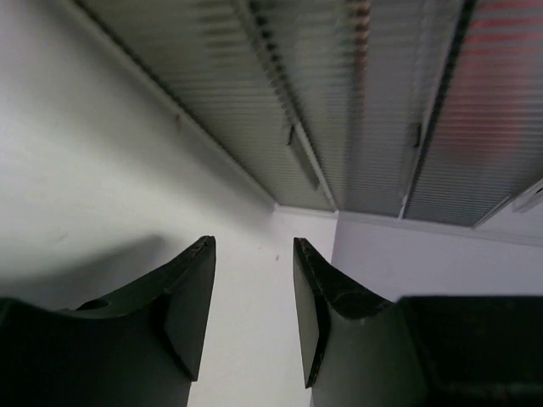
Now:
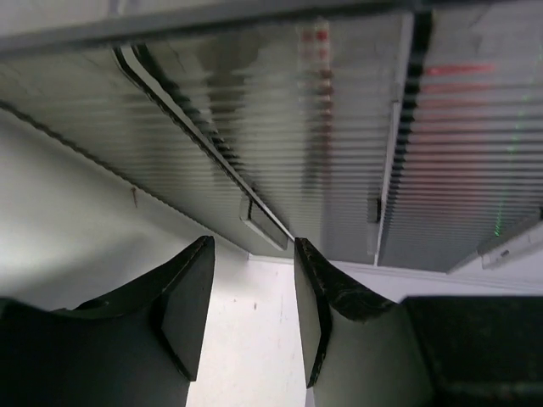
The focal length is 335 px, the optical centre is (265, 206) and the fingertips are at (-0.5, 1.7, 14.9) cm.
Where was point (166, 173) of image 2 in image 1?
[212, 96]
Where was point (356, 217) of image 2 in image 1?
[388, 152]
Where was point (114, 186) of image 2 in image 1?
[162, 109]
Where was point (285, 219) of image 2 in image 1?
[319, 152]
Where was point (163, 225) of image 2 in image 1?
[202, 158]
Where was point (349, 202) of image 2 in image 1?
[387, 130]
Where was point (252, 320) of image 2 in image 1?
[274, 271]
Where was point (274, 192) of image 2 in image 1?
[314, 117]
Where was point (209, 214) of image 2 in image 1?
[248, 147]
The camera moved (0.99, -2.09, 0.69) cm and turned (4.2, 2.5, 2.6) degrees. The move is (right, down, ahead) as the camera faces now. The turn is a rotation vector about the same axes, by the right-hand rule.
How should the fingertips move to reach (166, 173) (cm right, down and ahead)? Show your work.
In image 1: (212, 96)
Lens distortion: small
Corrected for the turn = (212, 96) rotated by (-4.2, -2.5, -2.6) degrees = (194, 125)
Parallax in y = 125 - 173 = -48 px
Pixels from centre = 125 - 206 = -81 px
Depth = (focal length * move down - pixels from centre * move ahead) / parallax = (335 * (-2.09) - (-81) * 0.69) / (-48) = (-700.15 - (-55.89)) / (-48) = -644.26 / (-48) = 13.4 cm
Right of the camera = (x - centre x) * depth / focal length = (166 - 265) * 13.4 / 335 = -4.0 cm
Down from the camera = (y - centre y) * depth / focal length = (173 - 206) * 13.4 / 335 = -1.3 cm
Offset = (right, down, depth) - fingertips = (-4.0, -1.3, 13.4) - (-0.5, 1.7, 14.9) = (-3.5, -3.0, -1.5) cm
Between the fingers? no
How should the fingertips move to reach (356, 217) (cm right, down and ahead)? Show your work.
In image 1: (388, 152)
Lens distortion: small
Corrected for the turn = (388, 152) rotated by (-4.2, -2.5, -2.6) degrees = (369, 172)
Parallax in y = 172 - 217 = -45 px
Pixels from centre = 172 - 206 = -34 px
Depth = (focal length * move down - pixels from centre * move ahead) / parallax = (335 * (-2.09) - (-34) * 0.69) / (-45) = (-700.15 - (-23.46)) / (-45) = -676.69 / (-45) = 15.0 cm
Right of the camera = (x - centre x) * depth / focal length = (356 - 265) * 15.0 / 335 = 4.1 cm
Down from the camera = (y - centre y) * depth / focal length = (217 - 206) * 15.0 / 335 = 0.5 cm
Offset = (right, down, depth) - fingertips = (4.1, 0.5, 15.0) - (-0.5, 1.7, 14.9) = (4.6, -1.2, 0.1) cm
Between the fingers? maybe
